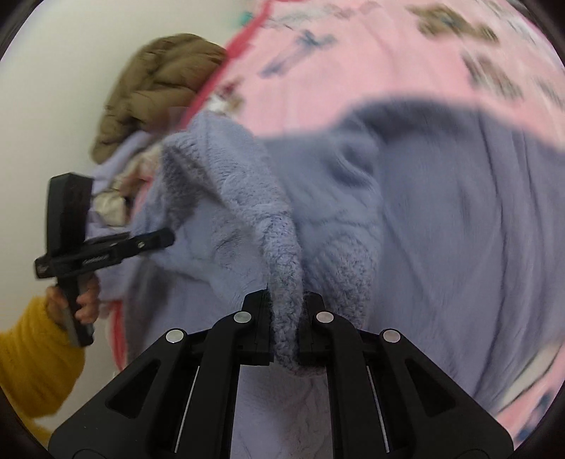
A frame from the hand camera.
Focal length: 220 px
What's the distance from my viewpoint to the bed @ [353, 71]? -> 253 mm
Report the depth value at the brown puffer jacket @ [159, 85]. -> 417 mm
Along the viewing direction, how far away is pixel [326, 361]? -> 64 mm
